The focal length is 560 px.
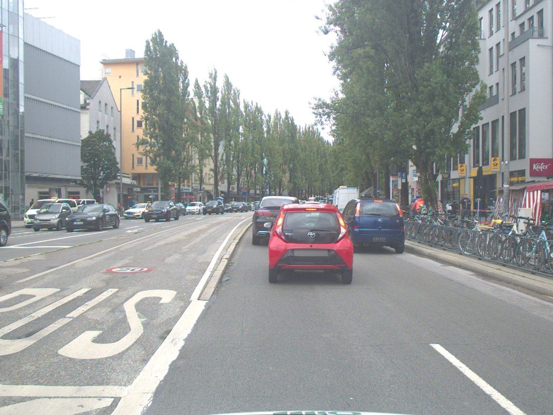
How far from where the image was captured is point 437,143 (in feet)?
112

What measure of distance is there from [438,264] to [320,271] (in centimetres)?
469

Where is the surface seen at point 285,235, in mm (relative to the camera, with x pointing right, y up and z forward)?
(172, -496, 10459)

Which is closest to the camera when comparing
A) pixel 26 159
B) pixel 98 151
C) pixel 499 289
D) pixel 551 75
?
pixel 499 289

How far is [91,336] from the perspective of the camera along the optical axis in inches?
250

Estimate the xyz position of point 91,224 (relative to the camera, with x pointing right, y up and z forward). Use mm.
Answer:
(-9871, -856, 29924)

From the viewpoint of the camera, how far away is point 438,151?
110 ft

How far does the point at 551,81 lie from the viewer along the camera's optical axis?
1560 inches

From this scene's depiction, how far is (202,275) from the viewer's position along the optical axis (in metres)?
11.3

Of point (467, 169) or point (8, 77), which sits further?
point (467, 169)

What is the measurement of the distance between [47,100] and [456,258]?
193 ft

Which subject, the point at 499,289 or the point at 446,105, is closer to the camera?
the point at 499,289

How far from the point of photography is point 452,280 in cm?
1092

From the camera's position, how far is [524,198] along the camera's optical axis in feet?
79.2

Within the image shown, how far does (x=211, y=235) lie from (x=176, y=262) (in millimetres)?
9160

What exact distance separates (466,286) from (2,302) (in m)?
7.84

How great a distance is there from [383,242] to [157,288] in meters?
8.29

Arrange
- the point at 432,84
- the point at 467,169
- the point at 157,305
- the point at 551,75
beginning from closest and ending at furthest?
the point at 157,305 → the point at 432,84 → the point at 551,75 → the point at 467,169

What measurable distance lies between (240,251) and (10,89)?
1596 inches

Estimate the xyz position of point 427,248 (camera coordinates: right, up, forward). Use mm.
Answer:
(4650, -1209, 17136)

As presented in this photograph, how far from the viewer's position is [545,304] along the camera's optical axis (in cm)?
849

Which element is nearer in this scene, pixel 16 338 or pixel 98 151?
pixel 16 338

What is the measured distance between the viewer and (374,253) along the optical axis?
16.7 m
